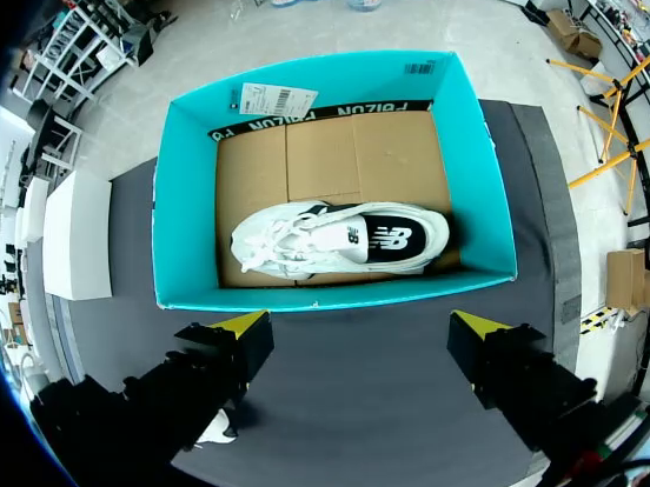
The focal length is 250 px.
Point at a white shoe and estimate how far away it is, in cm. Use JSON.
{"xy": [294, 240], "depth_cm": 28.8}
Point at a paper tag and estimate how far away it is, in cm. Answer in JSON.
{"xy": [262, 99], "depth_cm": 30.5}
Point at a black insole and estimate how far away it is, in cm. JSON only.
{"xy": [395, 238], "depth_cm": 31.9}
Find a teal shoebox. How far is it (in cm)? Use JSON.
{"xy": [369, 81], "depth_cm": 30.6}
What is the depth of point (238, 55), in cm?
135.8
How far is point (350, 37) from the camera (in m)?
1.353
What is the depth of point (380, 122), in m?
0.392
